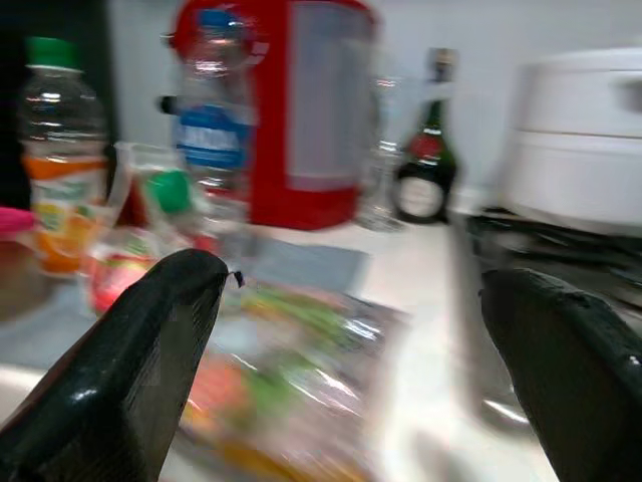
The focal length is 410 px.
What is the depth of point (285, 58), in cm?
47.0
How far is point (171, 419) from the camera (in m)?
0.076
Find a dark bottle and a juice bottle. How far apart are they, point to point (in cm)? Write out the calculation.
Dark bottle: pixel (424, 178), depth ≈ 55.5 cm
Juice bottle: pixel (63, 133), depth ≈ 30.9 cm
Gap across the image ≈ 34.0 cm
Depth gap = 55.5 − 30.9 = 24.6 cm
Distance = √(gap across the image² + depth gap²) = √(34.0² + 24.6²) = 42.0 cm
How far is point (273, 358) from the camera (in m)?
0.194
